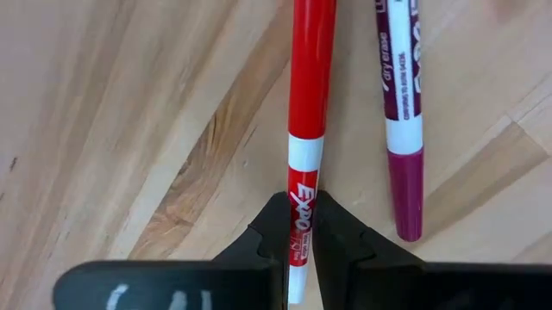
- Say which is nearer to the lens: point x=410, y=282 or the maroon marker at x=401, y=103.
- point x=410, y=282
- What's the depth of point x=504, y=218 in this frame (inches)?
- 4.3 inches
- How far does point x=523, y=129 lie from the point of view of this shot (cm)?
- 9.1 centimetres
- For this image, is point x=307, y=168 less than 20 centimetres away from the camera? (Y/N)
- Y
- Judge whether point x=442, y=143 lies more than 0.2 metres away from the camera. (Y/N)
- N
